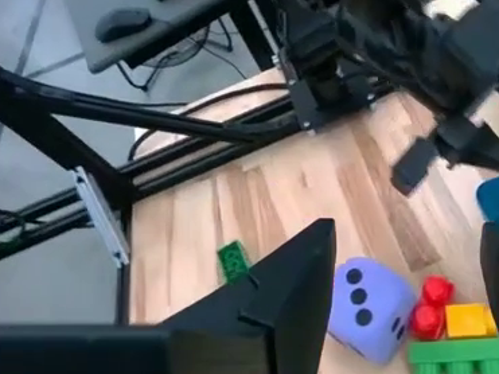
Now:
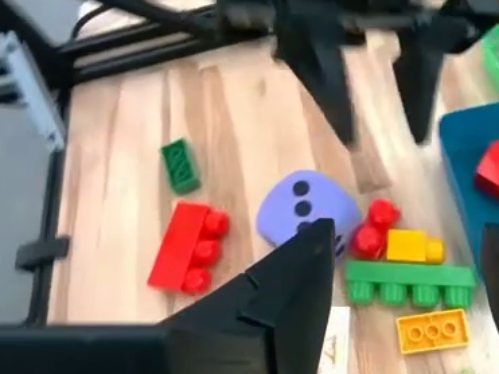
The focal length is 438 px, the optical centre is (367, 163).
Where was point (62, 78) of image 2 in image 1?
[123, 198]
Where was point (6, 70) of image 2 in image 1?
[75, 198]
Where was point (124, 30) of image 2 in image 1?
[172, 146]
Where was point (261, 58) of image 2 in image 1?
[299, 153]
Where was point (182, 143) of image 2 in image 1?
[236, 245]
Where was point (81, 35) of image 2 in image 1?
[136, 157]
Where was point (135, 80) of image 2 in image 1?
[187, 189]
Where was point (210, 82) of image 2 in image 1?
[255, 182]
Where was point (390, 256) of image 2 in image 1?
[451, 333]
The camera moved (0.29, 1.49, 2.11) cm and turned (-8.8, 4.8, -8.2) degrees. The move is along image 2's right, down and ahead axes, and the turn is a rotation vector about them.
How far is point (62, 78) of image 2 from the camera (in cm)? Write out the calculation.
Match in image 1: (123, 198)
Lens distortion: small
With the camera's turn undone = (123, 198) rotated by (8.8, -4.8, 8.2) degrees = (73, 91)
Shift in y = 91 − 78 = 13 px
Pixels from centre = 91 − 163 = -72 px
Depth = (focal length × move down − pixels from centre × move ahead) ÷ shift = (438 × 1.49 − (-72) × 2.11) ÷ 13 = (652.62 − (-151.92)) ÷ 13 = 804.54 ÷ 13 = 61.9 cm
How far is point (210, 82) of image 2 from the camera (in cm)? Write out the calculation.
Match in image 1: (255, 182)
Lens distortion: small
With the camera's turn undone = (255, 182) rotated by (8.8, -4.8, 8.2) degrees = (217, 95)
Shift in y = 95 − 82 = 13 px
Pixels from centre = 95 − 163 = -68 px
Depth = (focal length × move down − pixels from centre × move ahead) ÷ shift = (438 × 1.49 − (-68) × 2.11) ÷ 13 = (652.62 − (-143.48)) ÷ 13 = 796.1 ÷ 13 = 61.2 cm
